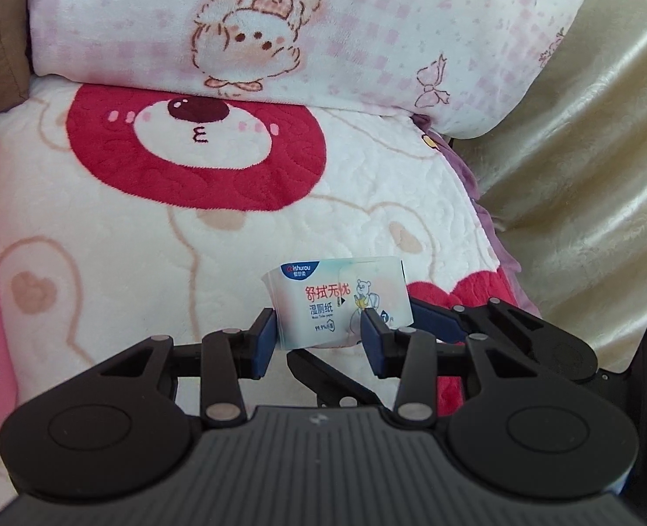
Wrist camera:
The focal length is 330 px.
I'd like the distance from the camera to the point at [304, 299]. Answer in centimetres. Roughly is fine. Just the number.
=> 15
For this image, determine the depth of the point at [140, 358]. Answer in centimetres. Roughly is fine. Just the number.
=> 8
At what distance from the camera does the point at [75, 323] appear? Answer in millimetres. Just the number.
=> 150
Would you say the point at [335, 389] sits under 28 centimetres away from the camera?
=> Yes.
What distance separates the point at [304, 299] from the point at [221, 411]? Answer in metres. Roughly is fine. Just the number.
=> 0.09
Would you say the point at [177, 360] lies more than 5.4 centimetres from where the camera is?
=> Yes.
